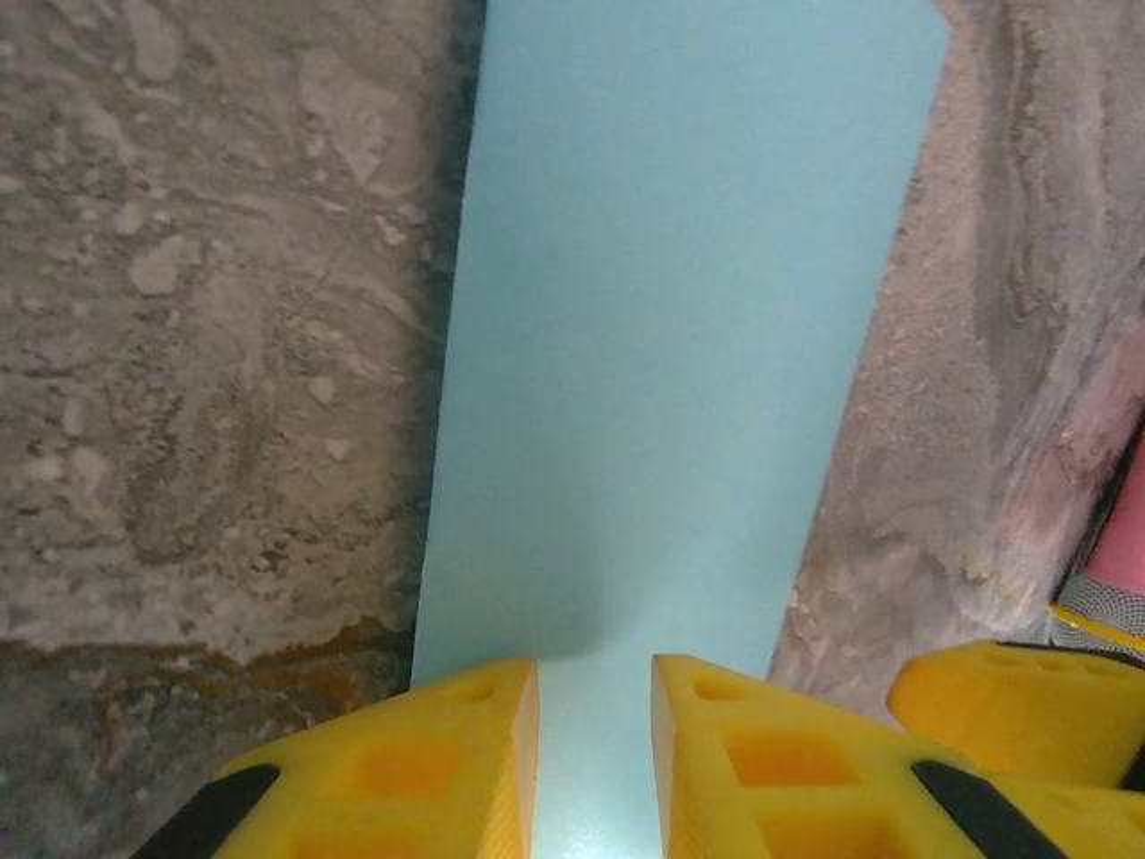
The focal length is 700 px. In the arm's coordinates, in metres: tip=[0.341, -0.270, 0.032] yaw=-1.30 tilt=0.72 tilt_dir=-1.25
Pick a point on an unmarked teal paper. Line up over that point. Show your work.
Unmarked teal paper: pixel (689, 165)
Spot straight below the gripper: (546, 657)
Error right in the picture ≈ 0.025 m
Error up in the picture ≈ 0.065 m
Picture right, in the arm's axes = (cos(yaw), sin(yaw)) = (cos(-1.30), sin(-1.30)) = (0.267, -0.964)
Picture up, in the arm's axes = (-sin(yaw), cos(yaw)) = (0.964, 0.267)
Move = error right × picture right + error up × picture up = 0.025 × (0.267, -0.964) + 0.065 × (0.964, 0.267) = (0.069, -0.007) m
Target = tip + move = (0.341, -0.270) + (0.069, -0.007) = (0.410, -0.277) m
Length of the move = √(0.069² + (-0.007)²) = 0.069 m
Lined up before the move (within 0.02 m)? 0.069 ≥ 0.02, so no
